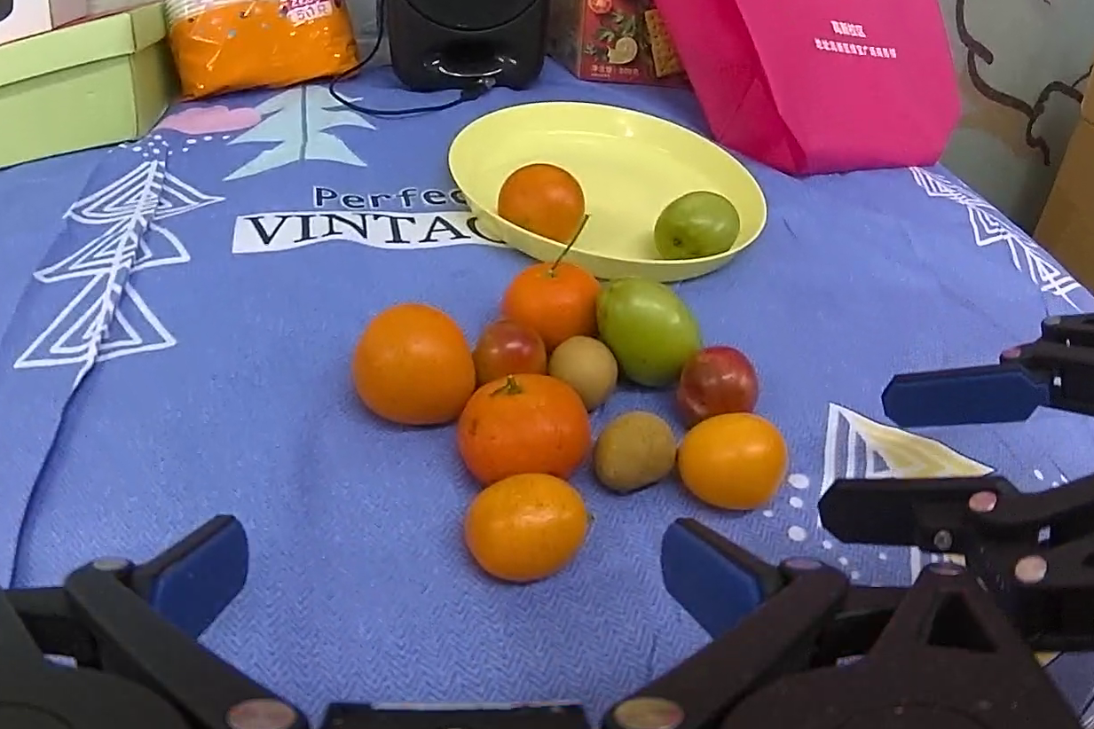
Q: gripper aperture needed for the mandarin @ (415, 376)? (Unit: mm) No need to be exact.
A: 41 mm
Q: Distance from the mandarin @ (415, 376) to the green box @ (99, 80)? (Unit: mm) No need to be exact.
A: 345 mm
Q: Distance of the blue printed cloth @ (70, 360) relative to the yellow plate @ (632, 164)? (Unit: mm) No need to be exact.
A: 342 mm
Q: How far from the camera would you say the yellow plate is? (Unit: mm) No need to be exact.
A: 402 mm
